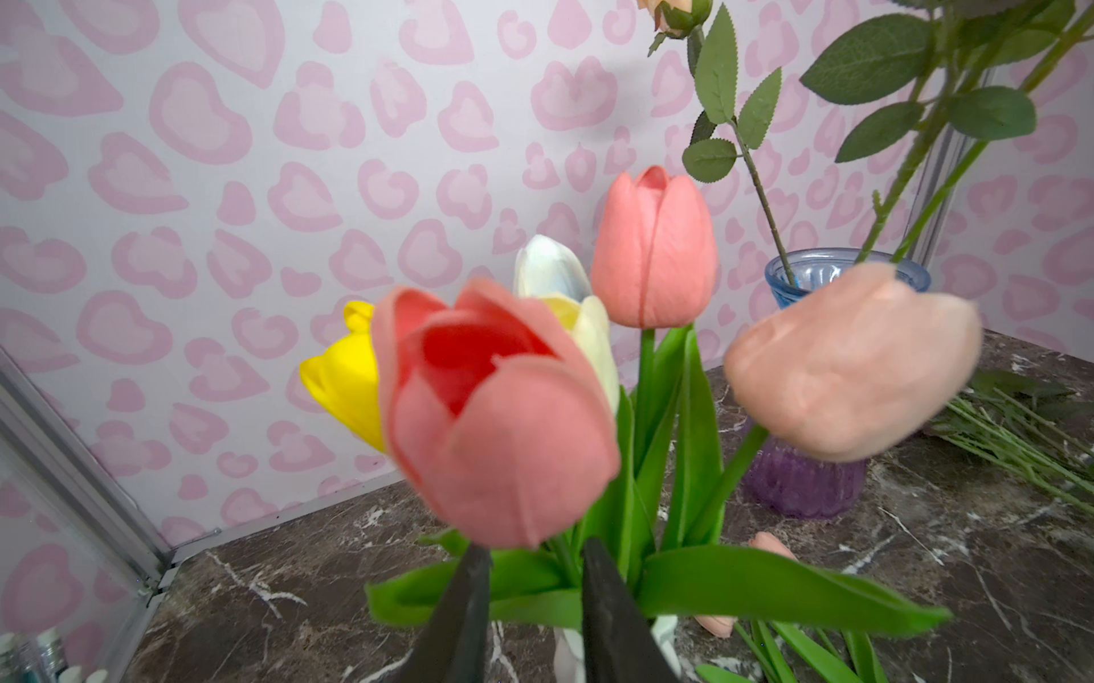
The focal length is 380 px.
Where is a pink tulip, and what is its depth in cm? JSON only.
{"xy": [655, 262], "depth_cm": 9.9}
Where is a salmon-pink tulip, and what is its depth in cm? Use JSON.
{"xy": [845, 371], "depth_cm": 8.0}
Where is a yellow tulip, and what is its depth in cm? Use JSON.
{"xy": [339, 375], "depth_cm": 8.9}
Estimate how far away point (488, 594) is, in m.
0.08
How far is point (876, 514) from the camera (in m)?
0.36
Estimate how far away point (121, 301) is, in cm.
36.0
